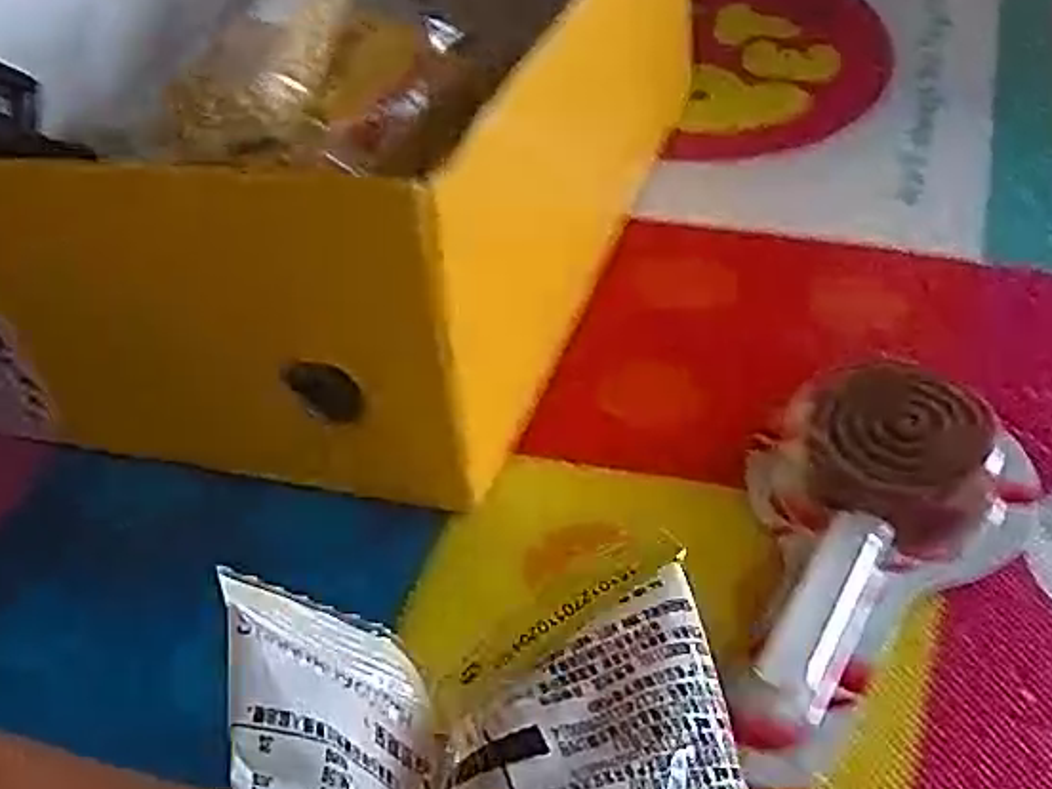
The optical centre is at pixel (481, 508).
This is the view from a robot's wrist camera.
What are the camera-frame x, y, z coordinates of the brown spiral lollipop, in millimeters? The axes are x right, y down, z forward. (75, -8, 277)
